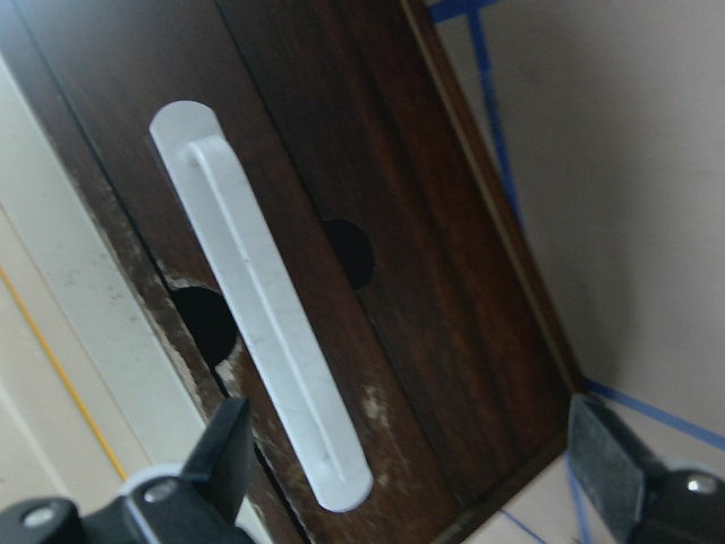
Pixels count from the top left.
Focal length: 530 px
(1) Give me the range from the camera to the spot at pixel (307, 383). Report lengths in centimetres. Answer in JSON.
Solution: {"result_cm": 21.5}
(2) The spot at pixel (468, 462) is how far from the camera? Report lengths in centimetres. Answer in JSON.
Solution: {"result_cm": 28.8}
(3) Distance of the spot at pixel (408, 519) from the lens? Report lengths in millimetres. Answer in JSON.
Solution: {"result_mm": 271}
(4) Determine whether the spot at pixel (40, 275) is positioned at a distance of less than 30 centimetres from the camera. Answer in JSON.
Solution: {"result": true}
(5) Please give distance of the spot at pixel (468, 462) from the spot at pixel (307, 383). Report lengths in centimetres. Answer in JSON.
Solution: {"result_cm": 12.2}
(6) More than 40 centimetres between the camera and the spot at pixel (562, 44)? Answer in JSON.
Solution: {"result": false}
